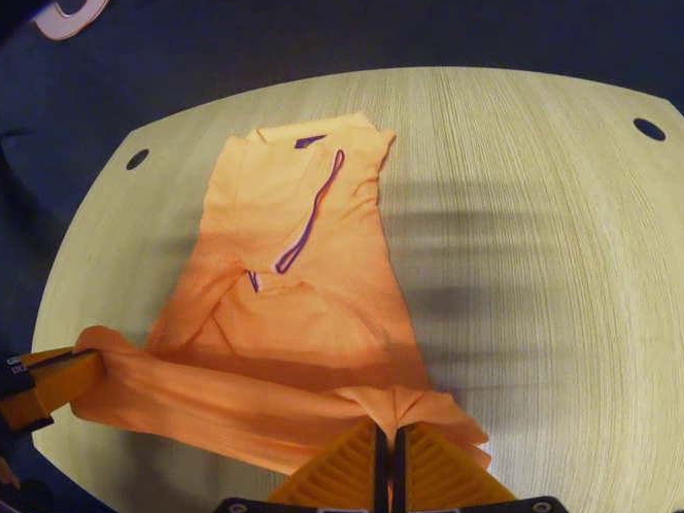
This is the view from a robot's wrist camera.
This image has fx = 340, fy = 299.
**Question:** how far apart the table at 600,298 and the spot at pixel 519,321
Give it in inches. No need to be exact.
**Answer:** Approximately 3 in.

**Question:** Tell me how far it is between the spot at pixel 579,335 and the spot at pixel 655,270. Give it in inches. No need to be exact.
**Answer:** Approximately 5 in.

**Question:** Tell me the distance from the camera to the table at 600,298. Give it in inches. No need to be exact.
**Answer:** Approximately 8 in.

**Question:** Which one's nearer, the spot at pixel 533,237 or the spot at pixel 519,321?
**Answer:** The spot at pixel 519,321.

